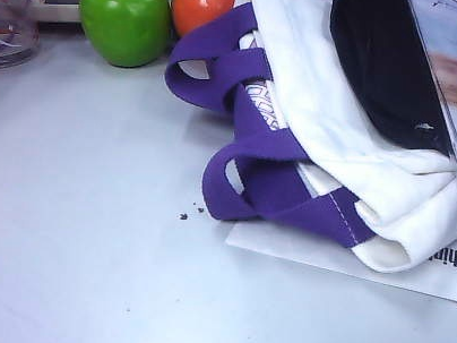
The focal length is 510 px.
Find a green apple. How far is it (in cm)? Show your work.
Location: (124, 11)
Opposite edges: (85, 30), (168, 14)
Apparent span = sqrt((168 - 85)**2 + (30 - 14)**2) = 85 px
Physical span ~ 7.6 cm
Depth = focal length * physical span / apparent span = 510 * 7.6 / 85 = 45.6 cm
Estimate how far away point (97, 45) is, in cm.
47.4
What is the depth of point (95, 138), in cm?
38.9
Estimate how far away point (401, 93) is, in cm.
33.2
